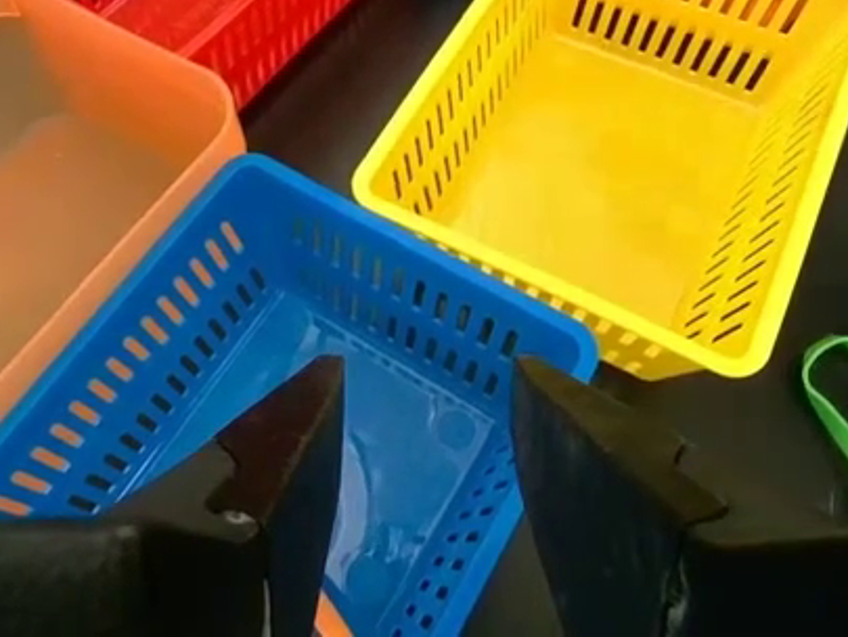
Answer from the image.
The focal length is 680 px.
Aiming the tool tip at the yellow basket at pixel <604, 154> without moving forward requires eight centimetres to the right and one centimetre up.
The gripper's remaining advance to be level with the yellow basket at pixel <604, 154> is fifteen centimetres.
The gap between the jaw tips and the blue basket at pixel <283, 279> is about thirteen centimetres.
